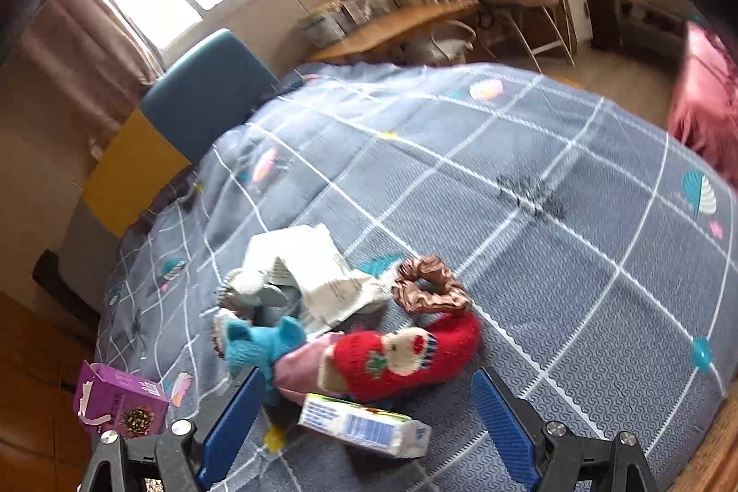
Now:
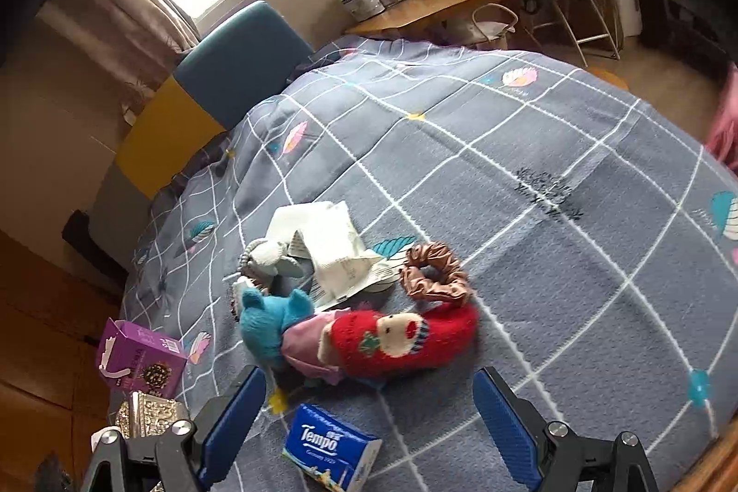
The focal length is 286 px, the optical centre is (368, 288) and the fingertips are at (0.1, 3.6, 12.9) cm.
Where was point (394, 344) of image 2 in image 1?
[402, 361]
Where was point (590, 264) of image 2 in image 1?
[581, 258]
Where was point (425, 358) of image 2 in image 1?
[435, 372]
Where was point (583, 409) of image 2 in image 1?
[598, 397]
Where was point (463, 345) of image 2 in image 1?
[471, 354]
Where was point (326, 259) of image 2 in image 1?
[313, 283]
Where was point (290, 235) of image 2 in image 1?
[270, 263]
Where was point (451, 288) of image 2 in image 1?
[452, 298]
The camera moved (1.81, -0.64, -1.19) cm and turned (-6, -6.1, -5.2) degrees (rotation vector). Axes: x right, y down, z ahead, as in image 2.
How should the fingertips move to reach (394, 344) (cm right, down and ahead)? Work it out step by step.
Same point in image 1: (402, 361)
Lens distortion: small
Without the rotation = (402, 361) rotated by (6, 6.1, 5.2) degrees = (427, 335)
Parallax in x = 427 − 394 = 33 px
Pixels from centre = 427 − 368 = 59 px
Depth = (focal length × move right − pixels from centre × move ahead) ÷ parallax = (286 × 1.81 − 59 × (-1.19)) ÷ 33 = (517.66 − (-70.21)) ÷ 33 = 587.87 ÷ 33 = 17.8 cm
Right of the camera = (x − centre x) × depth ÷ focal length = (394 − 368) × 17.8 ÷ 286 = 1.6 cm
Down from the camera = (y − centre y) × depth ÷ focal length = (344 − 288) × 17.8 ÷ 286 = 3.5 cm
Offset = (right, down, depth) − fingertips = (1.6, 3.5, 17.8) − (0.1, 3.6, 12.9) = (1.5, -0.1, 4.9) cm
Would closing now pinch that exact spot? no
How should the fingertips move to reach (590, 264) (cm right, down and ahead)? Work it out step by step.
Same point in image 1: (581, 258)
Lens distortion: large, but it mostly cancels out here
Without the rotation = (581, 258) rotated by (6, 6.1, 5.2) degrees = (640, 246)
Parallax in x = 640 − 590 = 50 px
Pixels from centre = 640 − 368 = 272 px
Depth = (focal length × move right − pixels from centre × move ahead) ÷ parallax = (286 × 1.81 − 272 × (-1.19)) ÷ 50 = (517.66 − (-323.68)) ÷ 50 = 841.34 ÷ 50 = 16.8 cm
Right of the camera ≈ 16.9 cm
Down from the camera ≈ -1.8 cm
Offset = (right, down, depth) − fingertips = (16.9, -1.8, 16.8) − (0.1, 3.6, 12.9) = (16.8, -5.4, 3.9) cm
Would closing now pinch that exact spot? no
